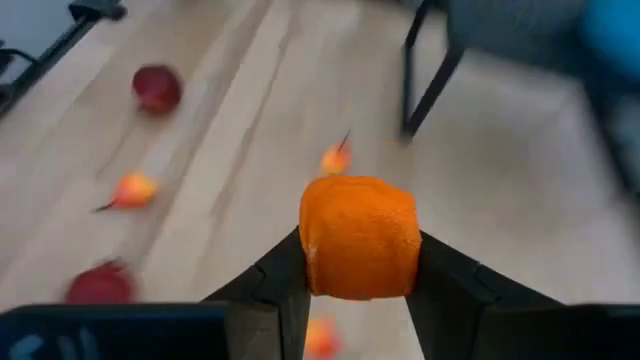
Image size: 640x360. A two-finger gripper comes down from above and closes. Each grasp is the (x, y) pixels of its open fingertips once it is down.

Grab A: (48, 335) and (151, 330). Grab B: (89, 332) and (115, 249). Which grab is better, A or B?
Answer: B

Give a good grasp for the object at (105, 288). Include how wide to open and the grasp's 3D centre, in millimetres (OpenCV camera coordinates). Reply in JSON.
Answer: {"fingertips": [[104, 323], [121, 257]], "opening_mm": 49, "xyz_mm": [-158, 82, 241]}

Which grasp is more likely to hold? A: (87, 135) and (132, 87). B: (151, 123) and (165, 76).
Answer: B

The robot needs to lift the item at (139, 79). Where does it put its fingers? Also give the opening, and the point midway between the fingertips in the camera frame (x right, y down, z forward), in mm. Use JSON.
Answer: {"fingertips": [[128, 116], [190, 81]], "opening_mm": 78, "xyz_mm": [-172, -89, 342]}

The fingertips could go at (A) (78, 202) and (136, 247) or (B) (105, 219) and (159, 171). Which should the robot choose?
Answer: B

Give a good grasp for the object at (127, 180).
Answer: [[104, 212], [167, 182]]

